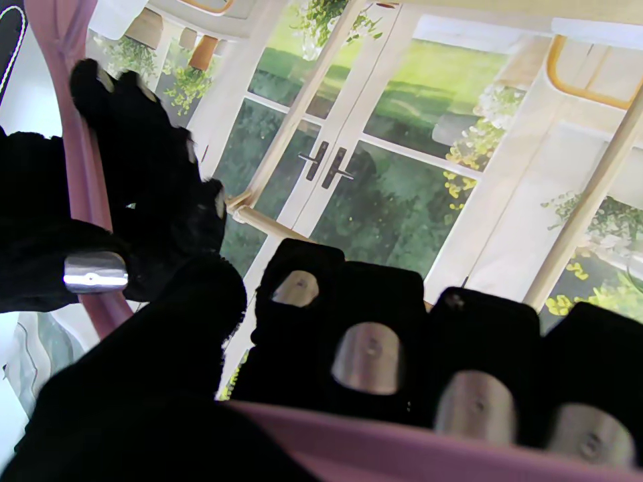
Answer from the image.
<question>How far does the camera sit from the spot at (370, 158)? I need it in inches.</question>
<answer>23.6 in</answer>
<question>Quick one: depth of the spot at (420, 223)? I need it in inches.</question>
<answer>20.7 in</answer>
<question>Compared with the spot at (616, 289), is the spot at (526, 35) farther from the camera? (Y/N)</question>
<answer>Y</answer>
<question>the depth at the spot at (528, 230)? I need it in inches.</question>
<answer>17.9 in</answer>
<question>How far does the spot at (528, 230) sit from the spot at (616, 289)? I need it in inches.</question>
<answer>4.4 in</answer>
<question>Let me know the depth of the spot at (424, 27). I need it in inches.</question>
<answer>23.5 in</answer>
<question>camera to the spot at (193, 203) distance pls
I need it in inches.</question>
<answer>6.5 in</answer>
